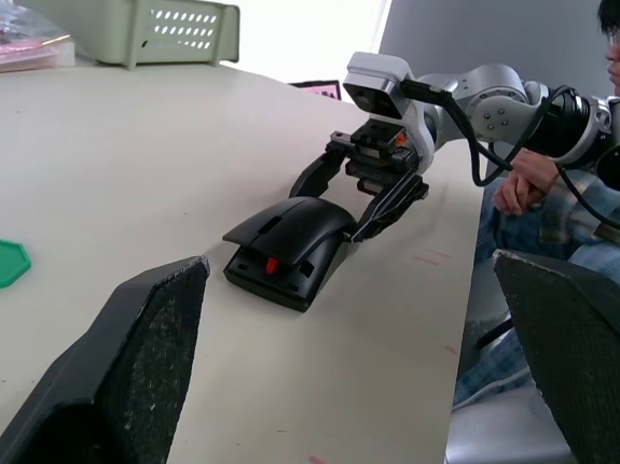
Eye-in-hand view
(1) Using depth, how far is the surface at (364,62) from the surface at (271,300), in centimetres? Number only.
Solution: 18.4
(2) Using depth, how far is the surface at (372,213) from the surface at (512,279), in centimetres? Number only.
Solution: 20.5
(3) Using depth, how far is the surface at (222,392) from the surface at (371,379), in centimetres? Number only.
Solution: 7.4
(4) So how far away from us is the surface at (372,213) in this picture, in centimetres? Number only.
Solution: 29.8
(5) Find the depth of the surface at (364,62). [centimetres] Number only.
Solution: 30.4
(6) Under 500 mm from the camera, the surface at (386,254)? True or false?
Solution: True
